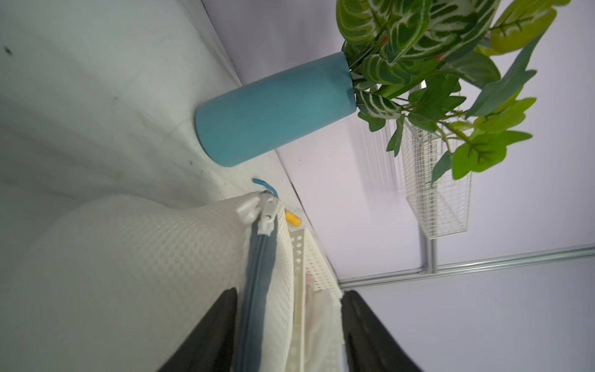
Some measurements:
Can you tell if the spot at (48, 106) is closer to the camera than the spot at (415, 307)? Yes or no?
Yes
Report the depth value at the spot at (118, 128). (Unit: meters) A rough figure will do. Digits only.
0.20
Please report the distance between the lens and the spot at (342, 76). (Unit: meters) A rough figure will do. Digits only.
0.24
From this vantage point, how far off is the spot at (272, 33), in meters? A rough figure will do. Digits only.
0.43
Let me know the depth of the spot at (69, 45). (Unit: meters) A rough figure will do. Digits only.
0.18
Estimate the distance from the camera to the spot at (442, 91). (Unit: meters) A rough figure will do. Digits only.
0.21
